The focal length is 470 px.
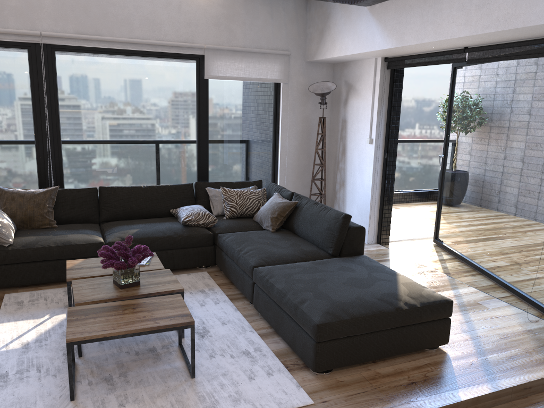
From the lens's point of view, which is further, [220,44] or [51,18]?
[220,44]

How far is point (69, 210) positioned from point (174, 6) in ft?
7.81

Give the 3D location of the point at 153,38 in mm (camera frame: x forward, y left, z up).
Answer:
(4965, 1251, 1821)

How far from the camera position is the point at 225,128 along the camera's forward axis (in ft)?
18.3

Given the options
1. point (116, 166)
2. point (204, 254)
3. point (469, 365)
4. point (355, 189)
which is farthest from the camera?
point (355, 189)

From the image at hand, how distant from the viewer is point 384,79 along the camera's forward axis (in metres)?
5.03

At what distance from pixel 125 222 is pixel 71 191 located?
1.93 feet

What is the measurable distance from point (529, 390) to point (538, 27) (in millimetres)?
2229

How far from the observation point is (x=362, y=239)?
3863mm

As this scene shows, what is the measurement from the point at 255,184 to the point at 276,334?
236cm

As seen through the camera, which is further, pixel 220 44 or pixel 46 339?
pixel 220 44

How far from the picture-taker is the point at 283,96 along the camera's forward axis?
5678mm

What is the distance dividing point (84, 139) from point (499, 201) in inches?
165

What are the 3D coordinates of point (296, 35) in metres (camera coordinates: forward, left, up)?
(5.58, -0.29, 2.08)

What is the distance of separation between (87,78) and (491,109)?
4.04 metres

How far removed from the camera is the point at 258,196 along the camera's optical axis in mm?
4918

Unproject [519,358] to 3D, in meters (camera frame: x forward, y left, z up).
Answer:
(2.98, -1.57, -0.94)

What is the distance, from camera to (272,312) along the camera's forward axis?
127 inches

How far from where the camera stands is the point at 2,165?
4739 mm

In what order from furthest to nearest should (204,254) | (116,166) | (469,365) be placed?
(116,166) → (204,254) → (469,365)

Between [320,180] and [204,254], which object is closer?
[204,254]

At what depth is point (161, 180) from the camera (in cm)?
540

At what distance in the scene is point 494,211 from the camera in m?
4.42
